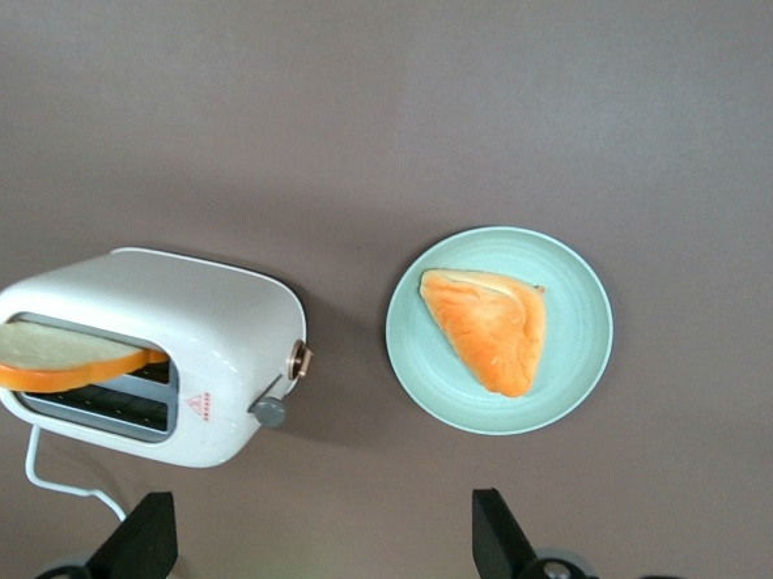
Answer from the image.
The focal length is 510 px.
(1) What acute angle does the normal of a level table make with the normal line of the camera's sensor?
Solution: 16°
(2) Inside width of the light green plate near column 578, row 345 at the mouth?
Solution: 7.2 in
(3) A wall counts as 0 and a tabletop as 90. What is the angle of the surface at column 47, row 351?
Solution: 5°
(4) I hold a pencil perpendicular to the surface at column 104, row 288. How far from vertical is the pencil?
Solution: 86°
